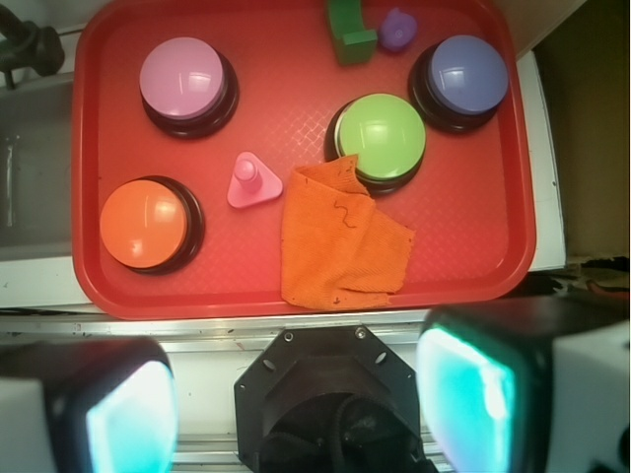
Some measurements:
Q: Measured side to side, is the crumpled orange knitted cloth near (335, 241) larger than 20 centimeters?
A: No.
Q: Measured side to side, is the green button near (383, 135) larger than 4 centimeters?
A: Yes.
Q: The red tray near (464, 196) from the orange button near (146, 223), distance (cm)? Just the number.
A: 27.9
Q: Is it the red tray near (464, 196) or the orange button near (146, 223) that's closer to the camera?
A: orange button
